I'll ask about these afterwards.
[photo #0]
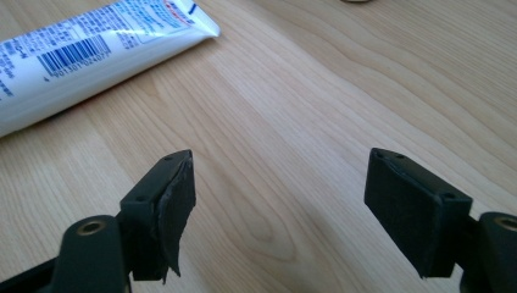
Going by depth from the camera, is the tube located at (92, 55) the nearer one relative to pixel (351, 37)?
yes

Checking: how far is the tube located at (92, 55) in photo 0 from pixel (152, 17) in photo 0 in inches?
1.7

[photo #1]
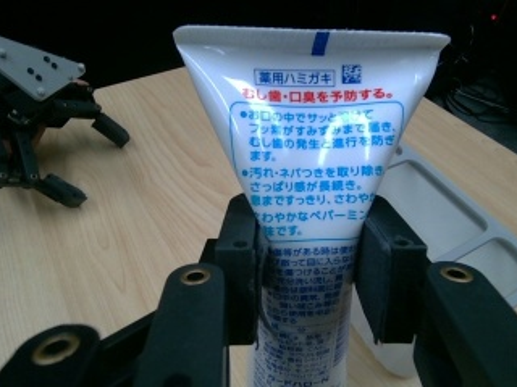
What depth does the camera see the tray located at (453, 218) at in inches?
9.2

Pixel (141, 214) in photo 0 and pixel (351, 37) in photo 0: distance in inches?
6.6

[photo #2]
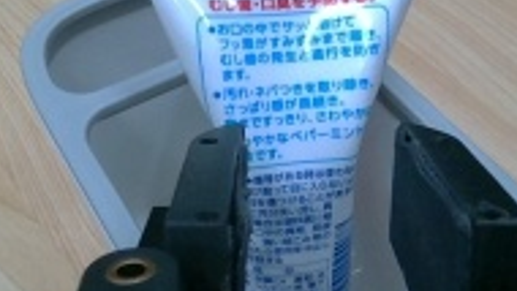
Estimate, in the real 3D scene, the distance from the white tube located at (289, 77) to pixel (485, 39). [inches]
9.3

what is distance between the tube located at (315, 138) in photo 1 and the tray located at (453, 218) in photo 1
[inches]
7.9

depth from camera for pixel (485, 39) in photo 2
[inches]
12.5

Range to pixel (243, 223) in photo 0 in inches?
5.1

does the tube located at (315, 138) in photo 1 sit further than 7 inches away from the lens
no

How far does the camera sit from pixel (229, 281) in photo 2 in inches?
3.0

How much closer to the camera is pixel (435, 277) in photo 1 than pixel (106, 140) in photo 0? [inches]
3.3

